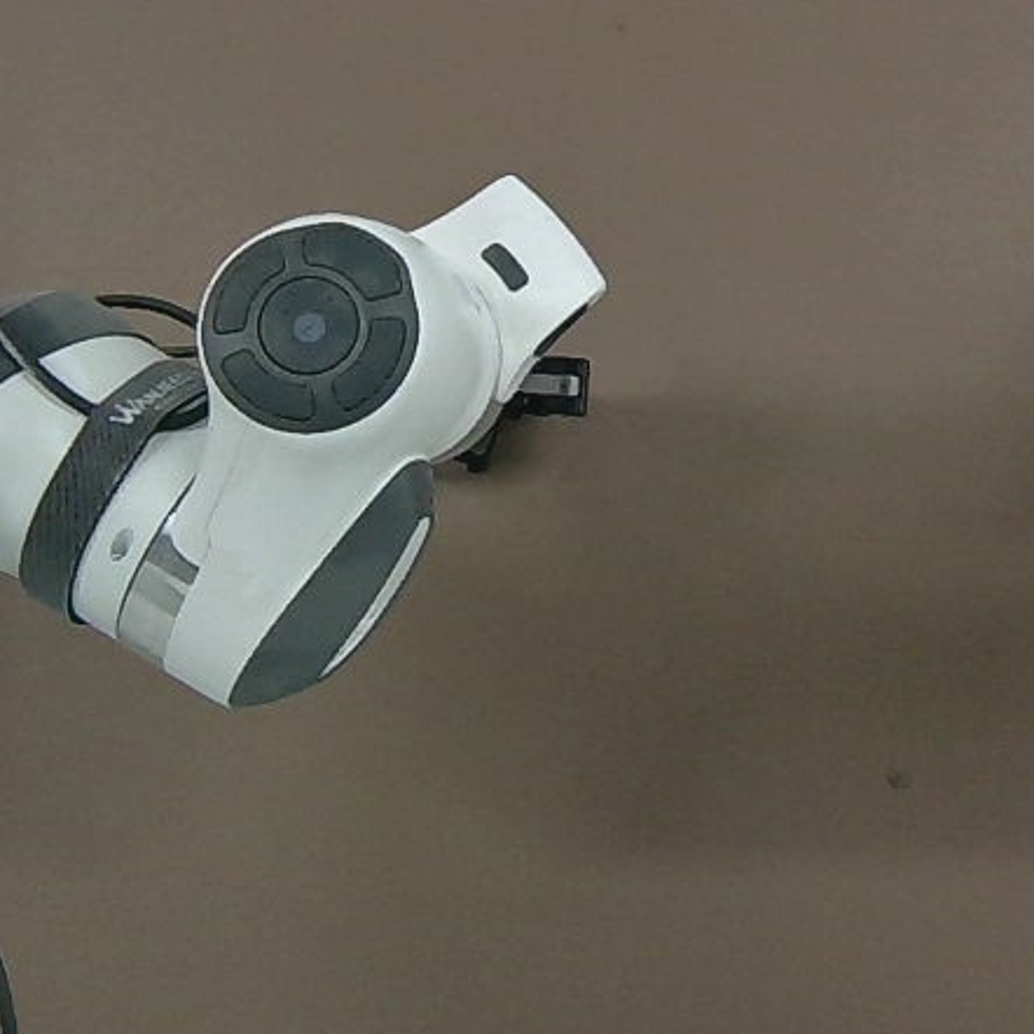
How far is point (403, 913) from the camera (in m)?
0.827
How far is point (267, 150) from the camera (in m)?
0.876
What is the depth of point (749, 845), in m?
0.835
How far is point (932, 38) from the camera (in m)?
0.880
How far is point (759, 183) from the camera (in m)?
0.873
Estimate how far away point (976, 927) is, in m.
0.824
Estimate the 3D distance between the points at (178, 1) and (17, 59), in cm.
9.4
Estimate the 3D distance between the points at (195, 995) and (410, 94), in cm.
48.5
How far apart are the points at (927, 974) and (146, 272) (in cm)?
55.3
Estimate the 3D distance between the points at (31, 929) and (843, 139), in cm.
59.5
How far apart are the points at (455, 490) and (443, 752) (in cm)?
13.7
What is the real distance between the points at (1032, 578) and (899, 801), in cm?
13.6
